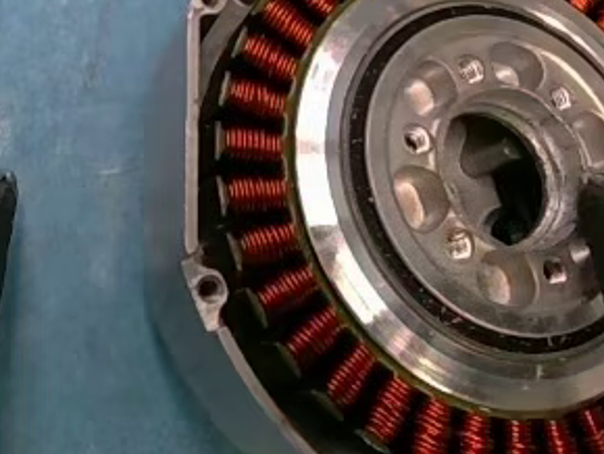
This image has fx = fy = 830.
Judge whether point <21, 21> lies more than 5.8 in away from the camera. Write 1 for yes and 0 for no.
0
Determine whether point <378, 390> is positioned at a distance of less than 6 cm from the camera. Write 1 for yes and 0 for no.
0
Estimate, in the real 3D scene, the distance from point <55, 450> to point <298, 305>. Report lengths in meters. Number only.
0.039
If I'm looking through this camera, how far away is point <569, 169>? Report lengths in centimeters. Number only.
11.1
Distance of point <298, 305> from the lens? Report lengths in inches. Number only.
3.8
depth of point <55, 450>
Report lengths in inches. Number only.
4.3
